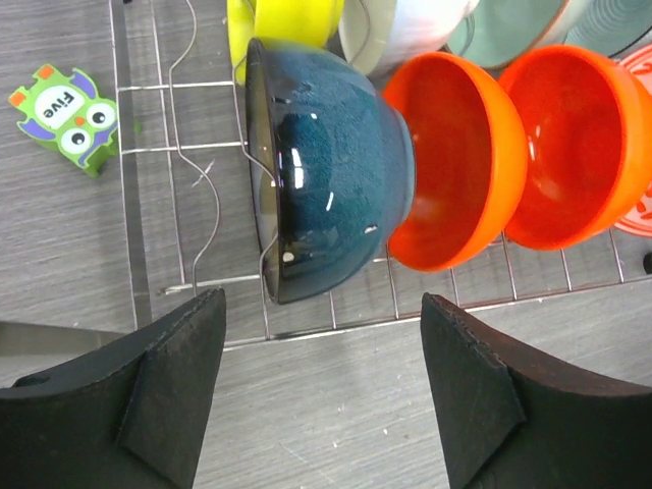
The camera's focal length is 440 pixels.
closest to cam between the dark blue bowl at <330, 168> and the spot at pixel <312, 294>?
the dark blue bowl at <330, 168>
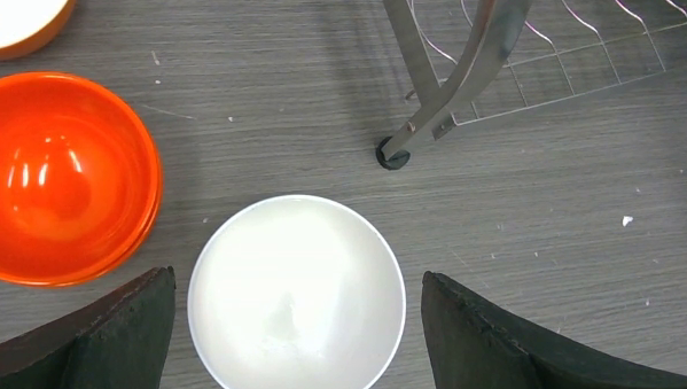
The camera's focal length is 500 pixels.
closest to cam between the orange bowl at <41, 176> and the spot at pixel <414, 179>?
the orange bowl at <41, 176>
